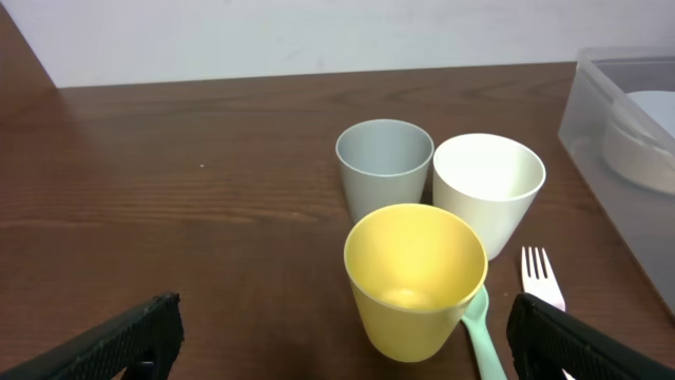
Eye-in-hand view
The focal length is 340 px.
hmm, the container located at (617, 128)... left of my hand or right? Right, judging by the image.
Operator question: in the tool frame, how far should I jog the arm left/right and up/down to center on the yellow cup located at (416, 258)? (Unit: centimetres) It's 5.4 cm to the right and 7.5 cm down.
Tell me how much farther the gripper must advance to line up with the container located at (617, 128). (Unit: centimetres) About 22.0 cm, forward only.
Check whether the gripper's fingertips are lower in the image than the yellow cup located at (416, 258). Yes.
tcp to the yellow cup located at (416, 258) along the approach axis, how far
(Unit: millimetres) 122 mm.
